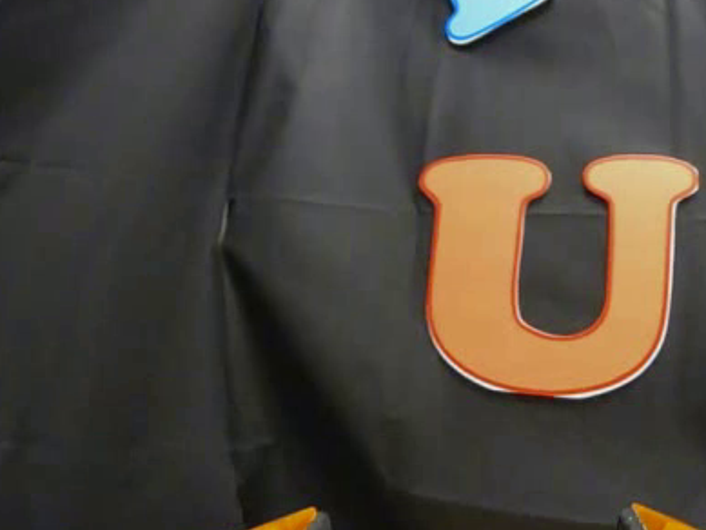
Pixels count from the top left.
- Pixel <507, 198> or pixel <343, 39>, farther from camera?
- Pixel <343, 39>.
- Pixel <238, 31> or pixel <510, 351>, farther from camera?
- Pixel <238, 31>.
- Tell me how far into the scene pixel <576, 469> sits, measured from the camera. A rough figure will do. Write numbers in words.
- Twenty-two inches.
